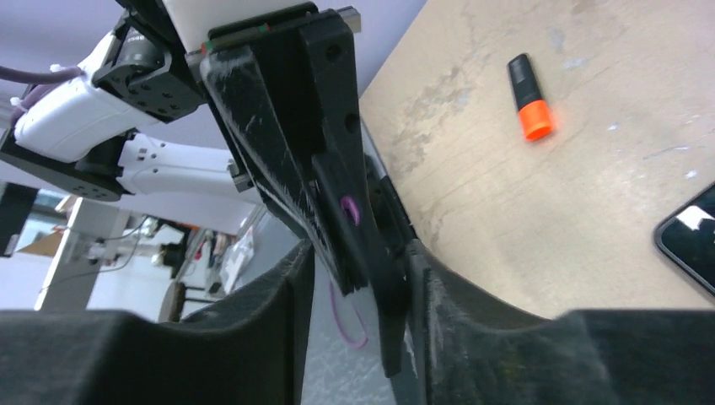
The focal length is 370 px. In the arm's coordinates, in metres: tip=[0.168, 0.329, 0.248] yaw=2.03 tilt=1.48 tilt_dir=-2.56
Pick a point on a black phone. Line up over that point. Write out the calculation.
Black phone: pixel (686, 229)
Going straight down, the gripper lands at: (611, 322)
Offset right in the image ≈ 0.067 m
Offset up in the image ≈ 0.047 m
Image right, in the arm's axes = (cos(yaw), sin(yaw)) = (cos(2.03), sin(2.03)) = (-0.443, 0.896)
Image up, in the arm's axes = (-sin(yaw), cos(yaw)) = (-0.896, -0.443)
Move = offset right · image right + offset up · image up = 0.067 · (-0.443, 0.896) + 0.047 · (-0.896, -0.443) = (-0.072, 0.039) m
Goal = tip + move = (0.168, 0.329) + (-0.072, 0.039) = (0.096, 0.368) m
Length of the move = √((-0.072)² + 0.039²) = 0.082 m
Lined up already (within 0.02 m)? 0.082 ≥ 0.02, so no
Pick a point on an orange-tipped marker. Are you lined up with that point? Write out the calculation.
Orange-tipped marker: pixel (534, 114)
Going straight down, the gripper lands at: (611, 322)
Offset right in the image ≈ 0.002 m
Offset up in the image ≈ 0.195 m
Image right, in the arm's axes = (cos(yaw), sin(yaw)) = (cos(2.03), sin(2.03)) = (-0.443, 0.896)
Image up, in the arm's axes = (-sin(yaw), cos(yaw)) = (-0.896, -0.443)
Move = offset right · image right + offset up · image up = 0.002 · (-0.443, 0.896) + 0.195 · (-0.896, -0.443) = (-0.176, -0.085) m
Goal = tip + move = (0.168, 0.329) + (-0.176, -0.085) = (-0.008, 0.244) m
Length of the move = √((-0.176)² + (-0.085)²) = 0.195 m
Lined up (within 0.02 m)? 0.195 ≥ 0.02, so no
